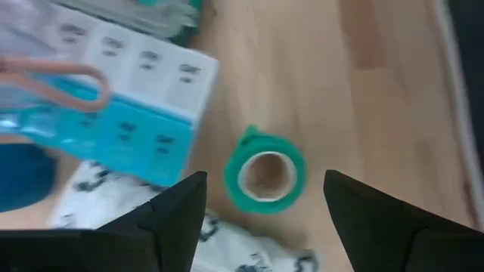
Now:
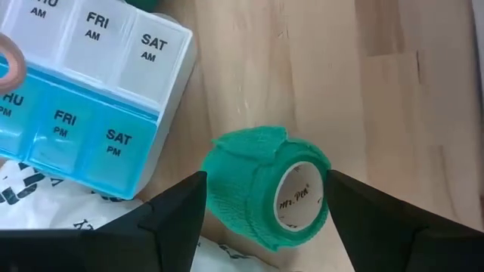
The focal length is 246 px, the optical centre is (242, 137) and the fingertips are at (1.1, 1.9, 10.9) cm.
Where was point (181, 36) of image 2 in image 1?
[210, 64]
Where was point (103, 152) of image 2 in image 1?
[154, 151]
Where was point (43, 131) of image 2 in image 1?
[110, 137]
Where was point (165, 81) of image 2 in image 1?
[198, 96]
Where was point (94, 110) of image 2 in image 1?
[146, 120]
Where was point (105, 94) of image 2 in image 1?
[154, 108]
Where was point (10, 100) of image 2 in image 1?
[87, 116]
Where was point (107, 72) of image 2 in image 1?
[156, 93]
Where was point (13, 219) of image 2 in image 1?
[88, 203]
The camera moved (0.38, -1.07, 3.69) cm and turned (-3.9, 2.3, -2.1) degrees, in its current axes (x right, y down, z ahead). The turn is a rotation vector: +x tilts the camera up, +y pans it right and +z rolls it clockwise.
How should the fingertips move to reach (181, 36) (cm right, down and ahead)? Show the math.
In image 1: (210, 64)
Lens distortion: small
Corrected for the turn = (210, 64) rotated by (3.9, -2.3, 2.1) degrees = (202, 44)
Shift in x = 202 − 181 = 21 px
Pixels from centre = 202 − 242 = -40 px
Depth = (focal length × move right − pixels from centre × move ahead) ÷ shift = (246 × 0.38 − (-40) × 3.69) ÷ 21 = (93.48 − (-147.6)) ÷ 21 = 241.08 ÷ 21 = 11.5 cm
Right of the camera = (x − centre x) × depth ÷ focal length = (181 − 242) × 11.5 ÷ 246 = -2.9 cm
Down from the camera = (y − centre y) × depth ÷ focal length = (36 − 137) × 11.5 ÷ 246 = -4.7 cm
Offset = (right, down, depth) − fingertips = (-2.9, -4.7, 11.5) − (1.1, 1.9, 10.9) = (-4.0, -6.6, 0.6) cm
Is that point where the fingertips would close? no
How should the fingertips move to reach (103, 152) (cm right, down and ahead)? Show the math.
In image 1: (154, 151)
Lens distortion: small
Corrected for the turn = (154, 151) rotated by (3.9, -2.3, 2.1) degrees = (143, 131)
Shift in x = 143 − 103 = 40 px
Pixels from centre = 143 − 242 = -99 px
Depth = (focal length × move right − pixels from centre × move ahead) ÷ shift = (246 × 0.38 − (-99) × 3.69) ÷ 40 = (93.48 − (-365.31)) ÷ 40 = 458.79 ÷ 40 = 11.5 cm
Right of the camera = (x − centre x) × depth ÷ focal length = (103 − 242) × 11.5 ÷ 246 = -6.5 cm
Down from the camera = (y − centre y) × depth ÷ focal length = (152 − 137) × 11.5 ÷ 246 = 0.7 cm
Offset = (right, down, depth) − fingertips = (-6.5, 0.7, 11.5) − (1.1, 1.9, 10.9) = (-7.6, -1.2, 0.6) cm
Is that point where the fingertips would close? no
